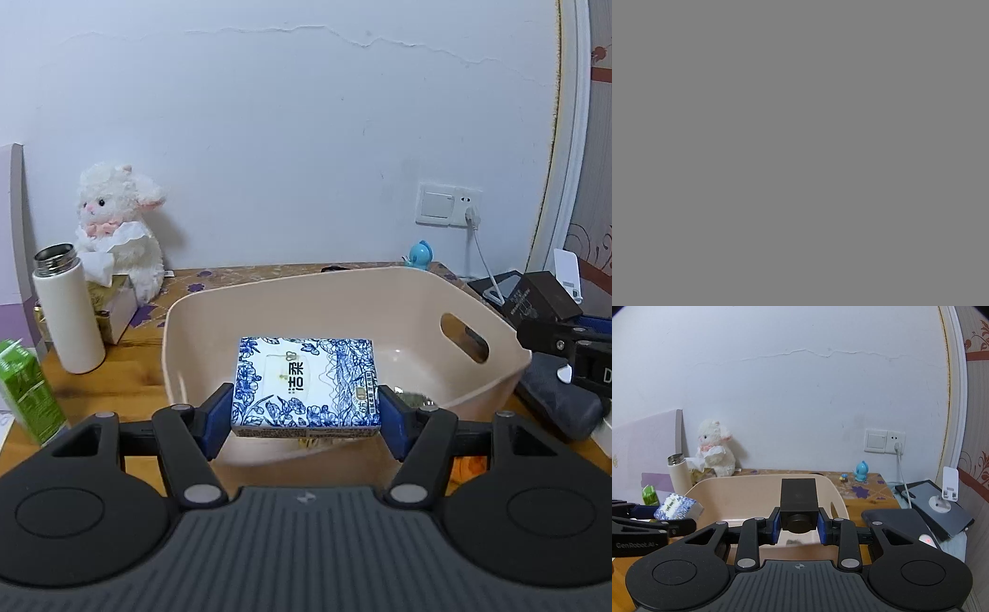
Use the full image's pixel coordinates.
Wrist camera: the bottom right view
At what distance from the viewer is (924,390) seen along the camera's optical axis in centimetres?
50.7

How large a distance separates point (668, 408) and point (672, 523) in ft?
2.629

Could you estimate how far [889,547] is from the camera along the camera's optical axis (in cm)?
6.3

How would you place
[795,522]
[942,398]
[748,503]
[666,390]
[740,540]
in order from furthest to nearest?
[666,390], [942,398], [748,503], [795,522], [740,540]

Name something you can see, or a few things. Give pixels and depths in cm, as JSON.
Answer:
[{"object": "dark box", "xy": [798, 506], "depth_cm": 12.7}]

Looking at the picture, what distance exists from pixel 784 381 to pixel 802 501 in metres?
0.559

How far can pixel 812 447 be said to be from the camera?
0.659 meters

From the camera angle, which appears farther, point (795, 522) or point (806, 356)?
point (806, 356)

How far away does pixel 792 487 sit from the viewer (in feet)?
0.467

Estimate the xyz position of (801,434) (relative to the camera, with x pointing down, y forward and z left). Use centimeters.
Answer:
(-13.7, 64.2, -0.6)

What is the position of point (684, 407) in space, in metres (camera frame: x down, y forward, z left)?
(-0.289, 0.633, 0.520)

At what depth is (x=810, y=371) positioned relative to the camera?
0.545 metres

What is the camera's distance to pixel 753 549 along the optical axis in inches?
2.61

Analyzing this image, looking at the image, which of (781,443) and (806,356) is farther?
(781,443)

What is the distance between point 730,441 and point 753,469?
15.2cm

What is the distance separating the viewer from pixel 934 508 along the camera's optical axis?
0.466 m

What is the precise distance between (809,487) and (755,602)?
0.108m

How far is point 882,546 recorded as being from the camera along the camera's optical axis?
65 millimetres
